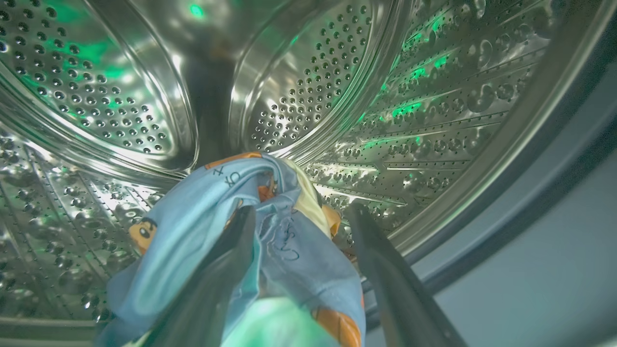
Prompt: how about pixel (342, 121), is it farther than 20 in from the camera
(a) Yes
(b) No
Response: b

